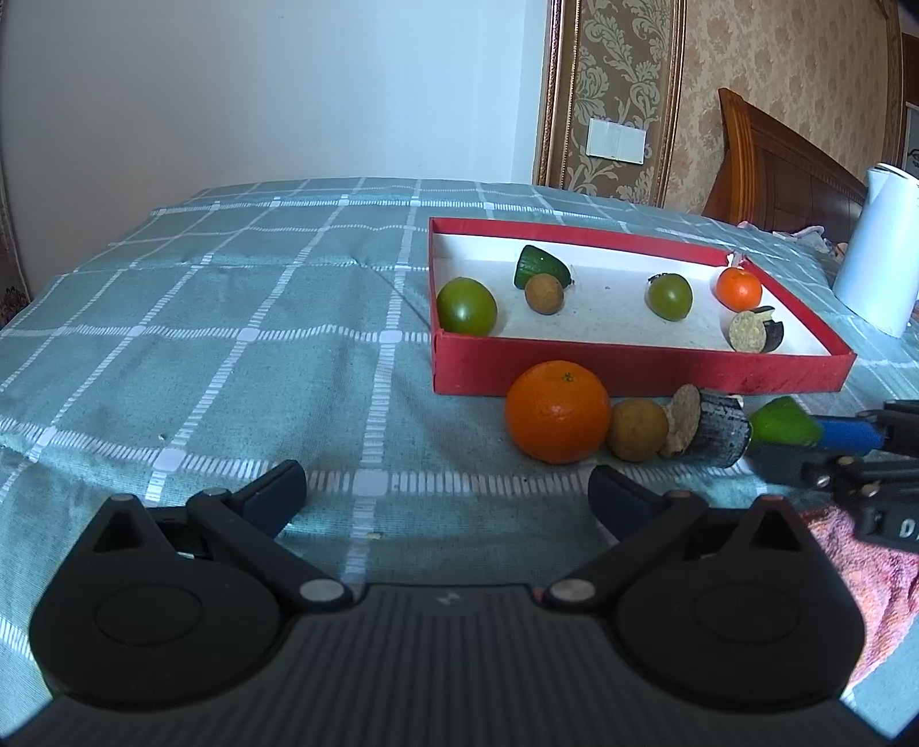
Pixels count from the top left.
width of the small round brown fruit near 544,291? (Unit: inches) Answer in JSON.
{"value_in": 1.0}
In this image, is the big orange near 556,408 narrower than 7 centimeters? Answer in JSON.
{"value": true}
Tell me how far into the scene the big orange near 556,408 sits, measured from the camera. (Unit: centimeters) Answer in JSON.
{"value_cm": 15.8}
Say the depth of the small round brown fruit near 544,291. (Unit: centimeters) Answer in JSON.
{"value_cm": 26.1}
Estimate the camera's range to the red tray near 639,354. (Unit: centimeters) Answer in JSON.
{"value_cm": 19.3}
